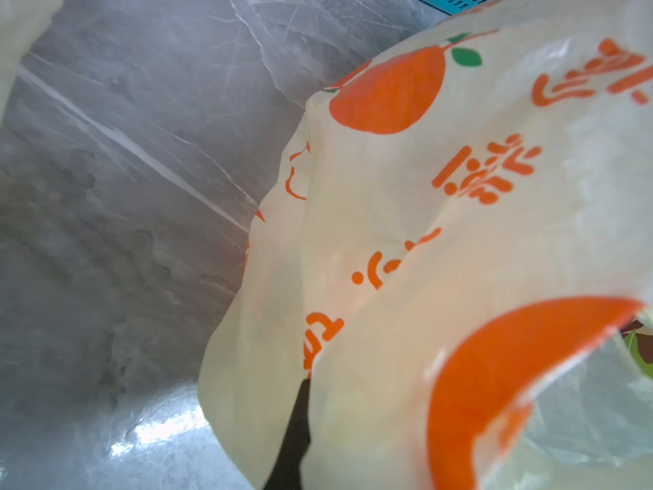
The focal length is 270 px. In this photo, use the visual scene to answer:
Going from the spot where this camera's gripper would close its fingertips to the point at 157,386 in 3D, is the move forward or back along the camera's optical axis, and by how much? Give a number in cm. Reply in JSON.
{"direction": "forward", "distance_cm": 3.4}

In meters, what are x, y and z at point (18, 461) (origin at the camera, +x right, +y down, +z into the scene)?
(-0.120, 0.079, 0.101)

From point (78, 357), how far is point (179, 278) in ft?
0.162

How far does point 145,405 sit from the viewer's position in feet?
0.414

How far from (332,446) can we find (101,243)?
12.6cm

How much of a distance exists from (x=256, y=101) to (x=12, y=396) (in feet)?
0.573

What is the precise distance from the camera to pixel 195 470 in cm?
13.7

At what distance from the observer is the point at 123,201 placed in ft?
0.415

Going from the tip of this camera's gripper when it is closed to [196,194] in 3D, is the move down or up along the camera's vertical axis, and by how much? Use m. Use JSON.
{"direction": "up", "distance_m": 0.075}

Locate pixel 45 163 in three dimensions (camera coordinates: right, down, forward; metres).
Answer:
(-0.120, -0.033, 0.111)

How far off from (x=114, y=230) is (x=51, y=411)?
73 mm

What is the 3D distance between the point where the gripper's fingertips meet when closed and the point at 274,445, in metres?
0.022

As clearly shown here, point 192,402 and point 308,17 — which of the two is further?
point 308,17

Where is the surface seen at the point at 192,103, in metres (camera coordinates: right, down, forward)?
(-0.075, -0.074, 0.147)

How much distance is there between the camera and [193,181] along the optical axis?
0.476ft

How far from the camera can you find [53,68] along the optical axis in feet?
0.375

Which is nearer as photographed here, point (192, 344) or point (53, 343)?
point (53, 343)

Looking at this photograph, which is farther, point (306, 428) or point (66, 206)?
point (66, 206)

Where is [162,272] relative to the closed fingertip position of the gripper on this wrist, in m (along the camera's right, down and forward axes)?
(-0.078, -0.037, 0.038)

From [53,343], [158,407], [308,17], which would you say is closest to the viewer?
[53,343]

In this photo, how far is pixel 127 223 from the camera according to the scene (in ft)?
0.416

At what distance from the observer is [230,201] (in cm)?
15.6

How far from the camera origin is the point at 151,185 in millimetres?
134

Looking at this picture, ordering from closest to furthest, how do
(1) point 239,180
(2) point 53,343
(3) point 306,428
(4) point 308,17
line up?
(3) point 306,428 < (2) point 53,343 < (1) point 239,180 < (4) point 308,17

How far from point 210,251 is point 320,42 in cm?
16.6

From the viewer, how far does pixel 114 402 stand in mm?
120

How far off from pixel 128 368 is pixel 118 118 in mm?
111
